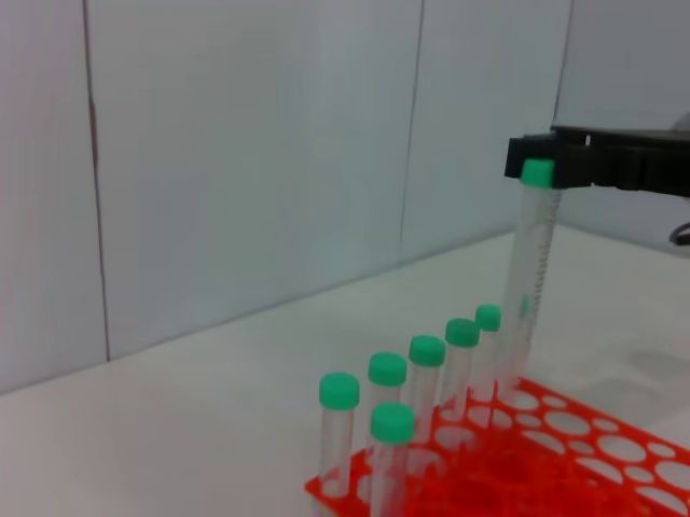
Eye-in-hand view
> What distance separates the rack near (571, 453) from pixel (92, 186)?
399 millimeters
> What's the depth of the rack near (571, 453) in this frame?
406 millimeters
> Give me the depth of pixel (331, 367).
591 millimeters
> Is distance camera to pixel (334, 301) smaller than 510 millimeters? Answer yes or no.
No
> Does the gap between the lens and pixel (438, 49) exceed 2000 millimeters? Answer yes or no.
No
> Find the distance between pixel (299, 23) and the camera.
623 millimeters
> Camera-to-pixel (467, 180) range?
916 millimeters
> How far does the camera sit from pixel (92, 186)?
523 millimeters
